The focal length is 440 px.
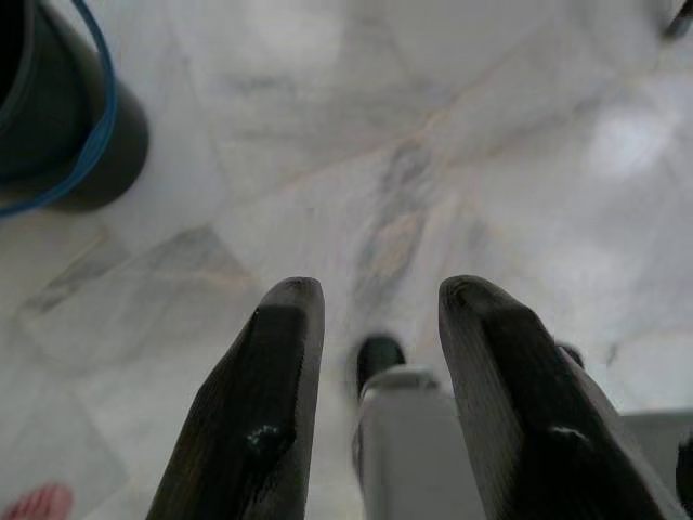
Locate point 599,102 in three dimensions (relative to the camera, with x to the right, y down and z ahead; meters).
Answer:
(0.375, -0.249, 0.666)

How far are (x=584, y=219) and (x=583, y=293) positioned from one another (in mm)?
109

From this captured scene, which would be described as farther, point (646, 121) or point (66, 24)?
point (646, 121)

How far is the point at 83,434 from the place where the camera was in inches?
26.31

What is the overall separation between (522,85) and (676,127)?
24.0 cm

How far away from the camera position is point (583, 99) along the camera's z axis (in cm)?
66.6

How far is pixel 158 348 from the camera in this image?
669 millimetres

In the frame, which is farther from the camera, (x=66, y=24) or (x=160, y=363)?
(x=160, y=363)

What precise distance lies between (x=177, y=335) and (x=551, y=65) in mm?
703

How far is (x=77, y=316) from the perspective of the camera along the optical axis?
67.7cm

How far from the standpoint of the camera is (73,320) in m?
0.677

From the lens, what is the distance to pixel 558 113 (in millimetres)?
664

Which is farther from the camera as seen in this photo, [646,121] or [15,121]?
[646,121]

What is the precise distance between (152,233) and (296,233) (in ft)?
0.735

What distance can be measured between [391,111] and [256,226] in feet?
0.887

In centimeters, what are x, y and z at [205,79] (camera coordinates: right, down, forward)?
(-23.0, -29.2, 68.5)

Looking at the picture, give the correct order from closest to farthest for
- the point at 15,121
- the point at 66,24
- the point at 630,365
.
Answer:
the point at 15,121 < the point at 66,24 < the point at 630,365

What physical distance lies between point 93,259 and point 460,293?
0.727 metres

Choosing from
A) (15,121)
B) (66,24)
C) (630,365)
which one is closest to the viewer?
(15,121)

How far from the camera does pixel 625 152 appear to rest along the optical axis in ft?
2.171

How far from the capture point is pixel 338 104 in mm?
672

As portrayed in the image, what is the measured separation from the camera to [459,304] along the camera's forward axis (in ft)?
0.283

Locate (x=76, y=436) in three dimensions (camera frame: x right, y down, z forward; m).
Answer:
(-0.420, 0.258, 0.669)
